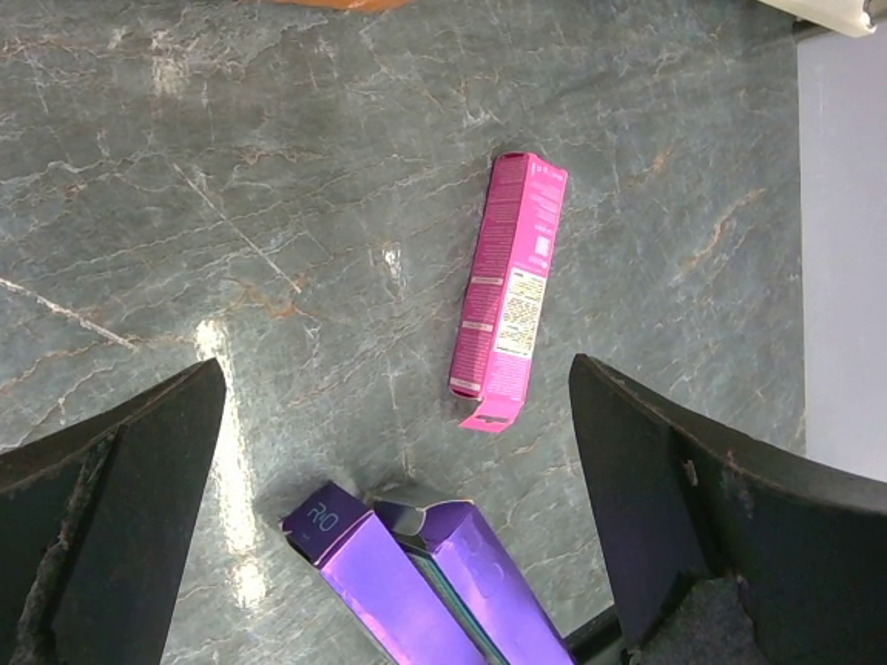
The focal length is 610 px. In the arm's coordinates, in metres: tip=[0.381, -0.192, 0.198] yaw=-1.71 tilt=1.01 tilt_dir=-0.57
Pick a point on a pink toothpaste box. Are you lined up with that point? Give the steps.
Pink toothpaste box: pixel (505, 295)
Going straight down, the gripper lands at: (195, 336)
Offset right in the picture: about 0.182 m
Offset up in the picture: about 0.021 m
Picture right, in the arm's axes = (cos(yaw), sin(yaw)) = (cos(-1.71), sin(-1.71)) = (-0.139, -0.990)
Picture up, in the arm's axes = (-sin(yaw), cos(yaw)) = (0.990, -0.139)
Move = offset right * picture right + offset up * picture up = 0.182 * (-0.139, -0.990) + 0.021 * (0.990, -0.139) = (-0.005, -0.183) m
Goal = tip + move = (0.381, -0.192) + (-0.005, -0.183) = (0.376, -0.375) m
Distance to move = sqrt((-0.005)^2 + (-0.183)^2) = 0.183 m
Lined up (within 0.02 m)? 0.183 >= 0.02, so no
